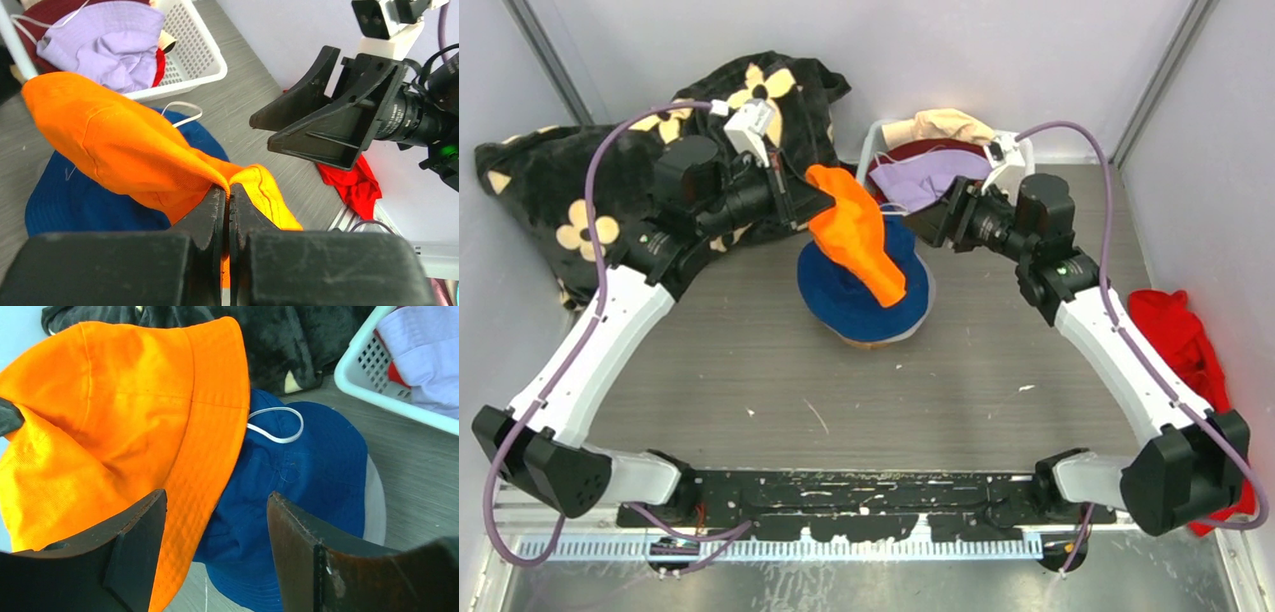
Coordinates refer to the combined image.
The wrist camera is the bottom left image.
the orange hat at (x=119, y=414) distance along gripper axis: 7.0 centimetres
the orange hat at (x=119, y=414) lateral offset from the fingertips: Left by 6.9 centimetres
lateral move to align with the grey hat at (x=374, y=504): Right by 15.1 centimetres
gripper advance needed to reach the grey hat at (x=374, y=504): 5.5 centimetres
